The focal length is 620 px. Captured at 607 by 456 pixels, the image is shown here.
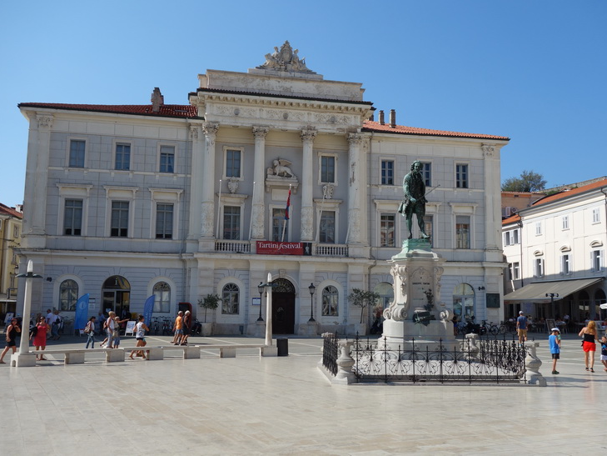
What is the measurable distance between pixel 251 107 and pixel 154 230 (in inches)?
408

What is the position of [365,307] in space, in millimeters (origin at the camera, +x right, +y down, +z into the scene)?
(4112, 5275, 41150)

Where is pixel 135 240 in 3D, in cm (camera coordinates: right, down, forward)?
(-1087, 81, 4001)

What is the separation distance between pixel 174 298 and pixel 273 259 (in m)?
6.94

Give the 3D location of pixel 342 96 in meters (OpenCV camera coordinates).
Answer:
(2.71, -9.09, 42.63)

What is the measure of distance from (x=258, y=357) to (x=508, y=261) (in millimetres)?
40962

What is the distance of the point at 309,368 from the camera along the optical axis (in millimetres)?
20280

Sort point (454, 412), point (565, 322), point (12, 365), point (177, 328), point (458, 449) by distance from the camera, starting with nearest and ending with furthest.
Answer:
point (458, 449) → point (454, 412) → point (12, 365) → point (177, 328) → point (565, 322)

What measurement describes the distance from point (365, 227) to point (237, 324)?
35.6 ft

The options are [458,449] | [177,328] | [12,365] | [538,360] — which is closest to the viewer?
[458,449]

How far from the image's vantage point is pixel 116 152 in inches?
1603

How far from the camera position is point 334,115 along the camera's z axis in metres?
42.0

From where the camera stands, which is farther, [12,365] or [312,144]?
[312,144]

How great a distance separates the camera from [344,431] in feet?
32.7

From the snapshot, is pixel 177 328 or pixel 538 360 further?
pixel 177 328

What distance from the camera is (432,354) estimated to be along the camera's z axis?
18.7 metres

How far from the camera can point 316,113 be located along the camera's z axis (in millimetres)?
41868

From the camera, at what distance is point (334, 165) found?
43044mm

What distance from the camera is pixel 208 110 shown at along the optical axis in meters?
40.4

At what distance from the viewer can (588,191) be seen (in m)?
47.8

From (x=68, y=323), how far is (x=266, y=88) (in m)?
19.8

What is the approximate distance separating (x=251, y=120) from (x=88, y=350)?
2280 cm

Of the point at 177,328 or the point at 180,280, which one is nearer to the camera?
the point at 177,328
